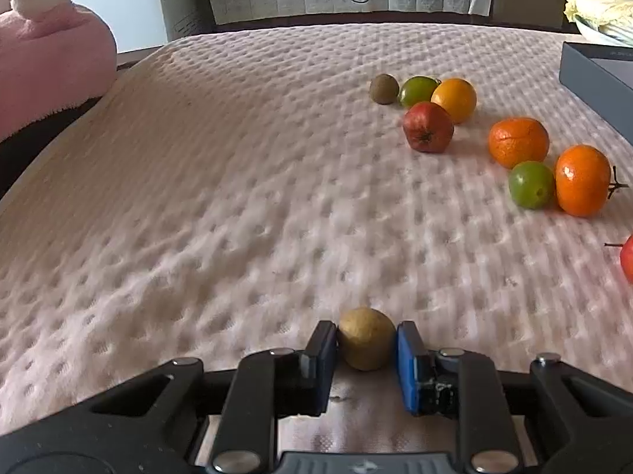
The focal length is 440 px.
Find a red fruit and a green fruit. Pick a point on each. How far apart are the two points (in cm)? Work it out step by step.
Red fruit: at (427, 126), depth: about 26.8 cm
Green fruit: at (532, 184), depth: about 22.8 cm
Offset across the image: about 6.6 cm
Depth offset = 26.8 - 22.8 = 4.0 cm
Total distance = sqrt(offset across the image^2 + depth offset^2) = sqrt(6.6^2 + 4.0^2) = 7.7 cm
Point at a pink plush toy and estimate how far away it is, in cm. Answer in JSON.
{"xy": [21, 65], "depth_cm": 26.8}
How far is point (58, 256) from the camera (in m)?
0.213
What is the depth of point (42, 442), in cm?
5.3
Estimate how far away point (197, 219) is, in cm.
23.5
